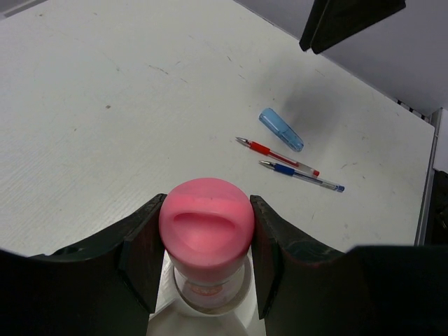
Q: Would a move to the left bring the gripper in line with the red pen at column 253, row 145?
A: no
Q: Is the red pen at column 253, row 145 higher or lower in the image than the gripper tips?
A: In the image, the red pen at column 253, row 145 appears higher than the gripper tips.
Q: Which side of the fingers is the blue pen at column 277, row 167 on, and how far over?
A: Something like 9.0 cm right.
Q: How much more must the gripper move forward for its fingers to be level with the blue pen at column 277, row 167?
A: The blue pen at column 277, row 167: 17.7 cm.
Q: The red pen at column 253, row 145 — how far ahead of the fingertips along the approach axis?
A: It's 20.7 cm.
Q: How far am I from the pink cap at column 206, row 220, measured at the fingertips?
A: 2.9 cm away.
